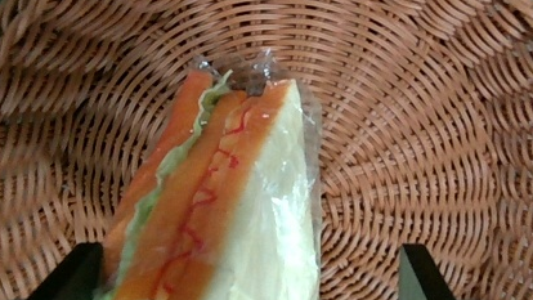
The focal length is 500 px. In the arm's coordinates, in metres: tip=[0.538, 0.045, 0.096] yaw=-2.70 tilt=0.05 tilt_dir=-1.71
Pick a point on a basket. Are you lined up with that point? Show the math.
Basket: pixel (475, 142)
Going straight down, the gripper lands at: (257, 254)
Offset right in the picture ≈ 0.104 m
Offset up in the picture ≈ 0.017 m
Picture right, in the arm's axes = (cos(yaw), sin(yaw)) = (cos(-2.70), sin(-2.70)) = (-0.904, -0.427)
Picture up, in the arm's axes = (-sin(yaw), cos(yaw)) = (0.427, -0.904)
Move = offset right × picture right + offset up × picture up = 0.104 × (-0.904, -0.427) + 0.017 × (0.427, -0.904) = (-0.087, -0.060) m
Target = tip + move = (0.538, 0.045) + (-0.087, -0.060) = (0.451, -0.015) m
Length of the move = √((-0.087)² + (-0.060)²) = 0.106 m
Lined up (within 0.02 m)? 0.106 ≥ 0.02, so no
